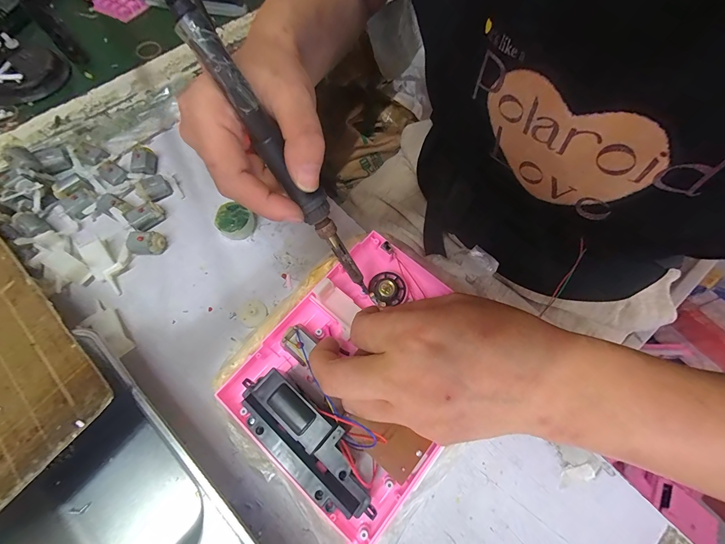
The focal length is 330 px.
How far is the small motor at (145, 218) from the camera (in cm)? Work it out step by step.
Edges: (130, 225), (160, 206)
Real span ≈ 3.3 cm
Apparent span = √((160 − 130)² + (225 − 206)²) = 36 px
Depth = focal length × real span ÷ apparent span = 330 × 3.3 ÷ 36 = 30.2 cm
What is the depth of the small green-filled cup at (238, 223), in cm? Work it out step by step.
Edges: (216, 210), (253, 233)
Real span ≈ 4.0 cm
Apparent span = √((253 − 216)² + (233 − 210)²) = 44 px
Depth = focal length × real span ÷ apparent span = 330 × 4.0 ÷ 44 = 30.0 cm
